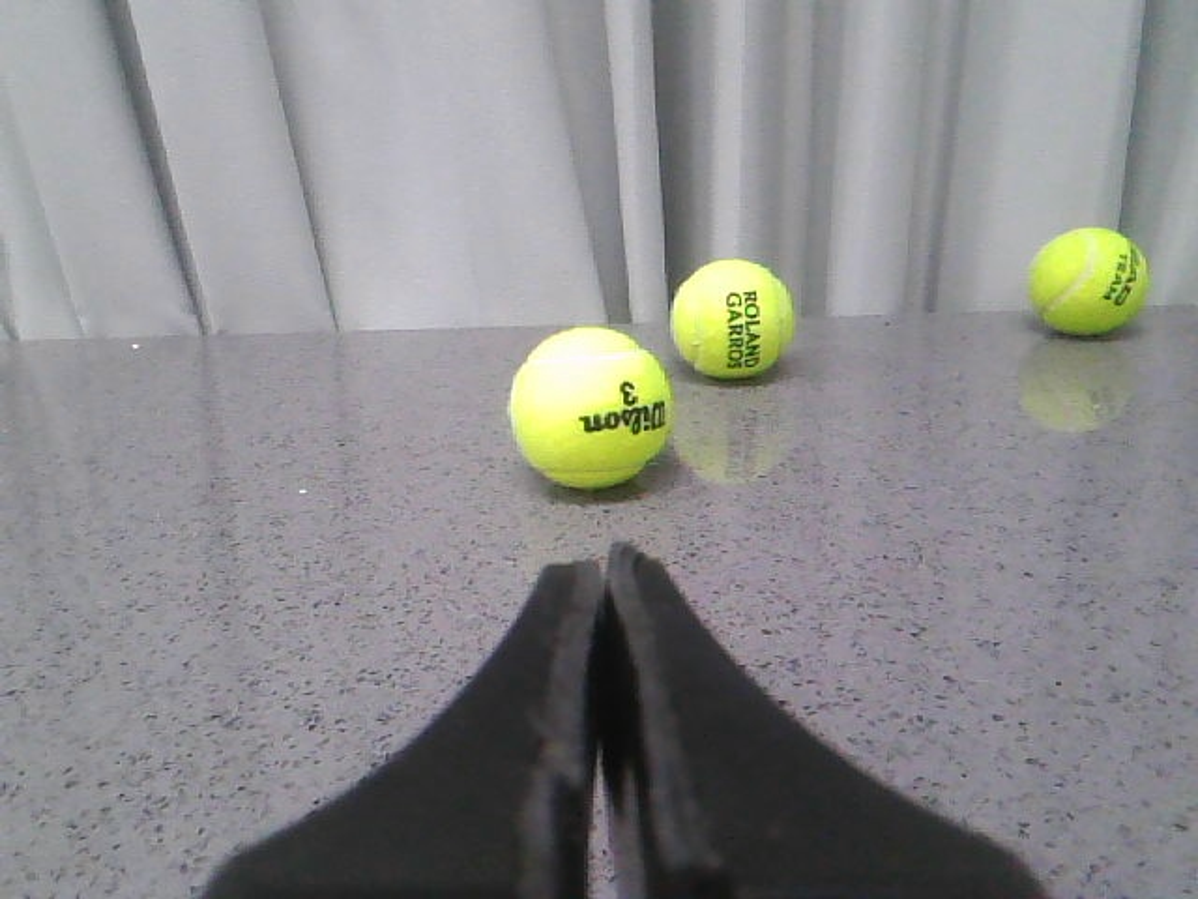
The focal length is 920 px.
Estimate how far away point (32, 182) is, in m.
0.641
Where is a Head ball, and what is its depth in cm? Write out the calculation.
Pixel: (1086, 281)
Edges: (1089, 227), (1089, 336)
Apparent size = 336 - 227 = 109 px
Physical size ≈ 6.5 cm
Depth = focal length · physical size / apparent size = 920 · 6.5 / 109 = 54.9 cm
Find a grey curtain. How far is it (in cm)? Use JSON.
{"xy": [433, 152], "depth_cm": 62.7}
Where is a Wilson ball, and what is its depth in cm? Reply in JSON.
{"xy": [590, 405], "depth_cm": 36.2}
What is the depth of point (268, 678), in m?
0.283
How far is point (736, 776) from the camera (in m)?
0.069
